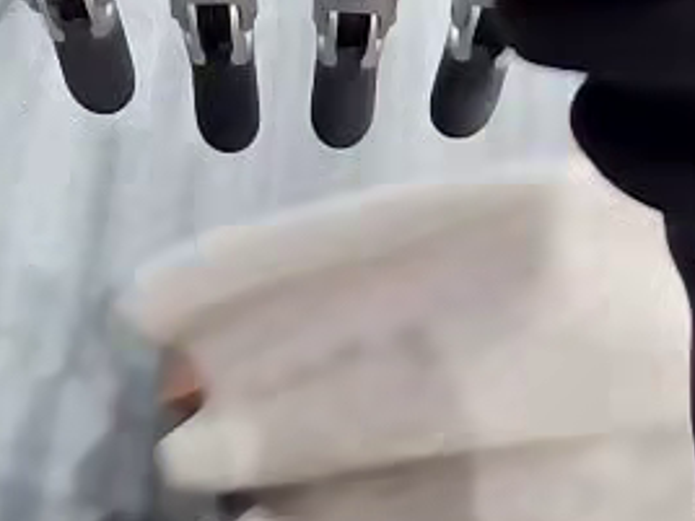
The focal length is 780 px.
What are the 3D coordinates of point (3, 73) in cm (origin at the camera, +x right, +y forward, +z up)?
(-25.4, 59.1, 13.8)

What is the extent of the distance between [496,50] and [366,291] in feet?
0.69

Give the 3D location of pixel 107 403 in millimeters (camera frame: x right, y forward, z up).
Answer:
(-171, 571, -102)

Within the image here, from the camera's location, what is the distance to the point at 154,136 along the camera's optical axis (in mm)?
626

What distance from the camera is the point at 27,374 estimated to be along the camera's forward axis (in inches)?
21.80

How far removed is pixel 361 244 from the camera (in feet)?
1.20

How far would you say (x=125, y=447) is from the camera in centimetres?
56.9

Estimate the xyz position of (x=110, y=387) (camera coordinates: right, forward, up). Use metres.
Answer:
(-0.171, 0.574, -0.092)

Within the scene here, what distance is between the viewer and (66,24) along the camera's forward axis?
14.8cm

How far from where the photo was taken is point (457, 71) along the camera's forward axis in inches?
6.52

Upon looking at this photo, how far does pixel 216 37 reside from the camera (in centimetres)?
16.4

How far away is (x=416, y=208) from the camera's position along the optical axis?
0.34 metres

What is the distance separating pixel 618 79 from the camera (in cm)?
6.2
